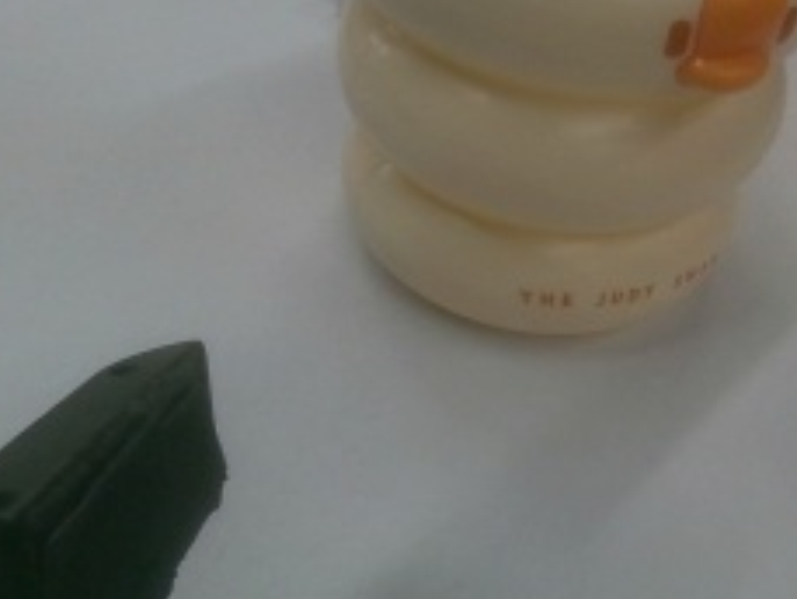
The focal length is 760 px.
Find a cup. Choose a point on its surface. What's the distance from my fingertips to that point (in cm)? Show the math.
Where the fingertips would meet: pixel (531, 378), depth ≈ 11.4 cm
Cup: pixel (565, 120), depth ≈ 14.2 cm
Ahead = object depth - fingertip depth = 14.2 - 11.4 = 2.8 cm
Right of the fingertips ≈ 0.9 cm
Down from the fingertips ≈ -4.6 cm
Straight-line distance = √(ahead² + right² + down²) = √(2.8² + 0.9² + (-4.6)²) = 5.5 cm
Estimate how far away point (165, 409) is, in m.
0.080
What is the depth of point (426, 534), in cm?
15.5
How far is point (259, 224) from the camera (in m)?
0.210
